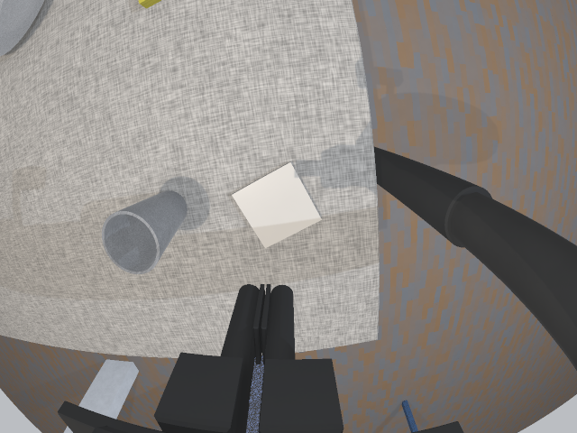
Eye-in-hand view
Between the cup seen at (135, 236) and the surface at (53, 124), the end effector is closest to the cup seen at (135, 236).
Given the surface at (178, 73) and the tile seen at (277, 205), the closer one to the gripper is the tile seen at (277, 205).
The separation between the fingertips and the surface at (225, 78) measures twenty-six centimetres.
